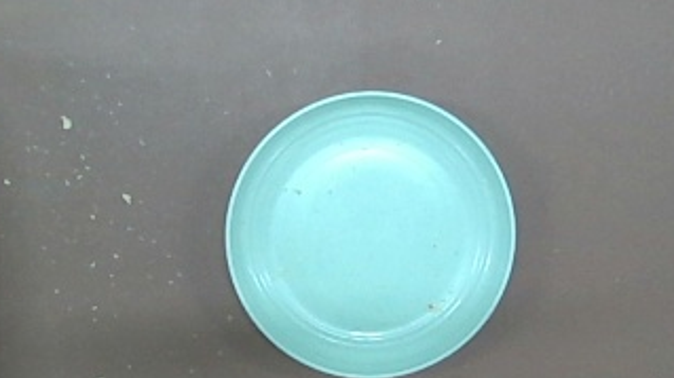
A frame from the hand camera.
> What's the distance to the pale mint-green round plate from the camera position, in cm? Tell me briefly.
I'd say 57.8 centimetres.
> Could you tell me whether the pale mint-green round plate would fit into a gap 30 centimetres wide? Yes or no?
Yes.
